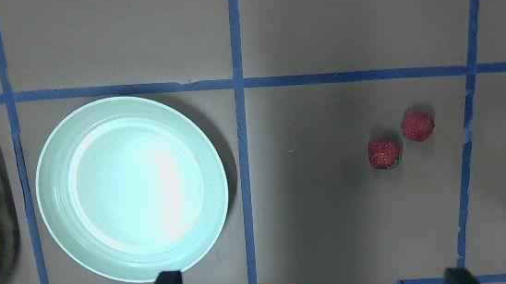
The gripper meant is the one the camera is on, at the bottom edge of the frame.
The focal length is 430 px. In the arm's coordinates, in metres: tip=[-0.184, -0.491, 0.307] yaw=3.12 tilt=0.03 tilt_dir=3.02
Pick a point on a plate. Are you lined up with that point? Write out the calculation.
Plate: at (132, 188)
Where the gripper would land: (290, 153)
Gap right in the picture ≈ -0.171 m
Gap up in the picture ≈ -0.035 m
Picture right, in the arm's axes = (cos(yaw), sin(yaw)) = (cos(3.12), sin(3.12)) = (-1.000, 0.022)
Picture up, in the arm's axes = (-sin(yaw), cos(yaw)) = (-0.022, -1.000)
Move = gap right · picture right + gap up · picture up = -0.171 · (-1.000, 0.022) + (-0.035) · (-0.022, -1.000) = (0.172, 0.031) m
Target = tip + move = (-0.184, -0.491) + (0.172, 0.031) = (-0.012, -0.460) m
Length of the move = √(0.172² + 0.031²) = 0.175 m
Lined up (within 0.02 m)? 0.175 ≥ 0.02, so no
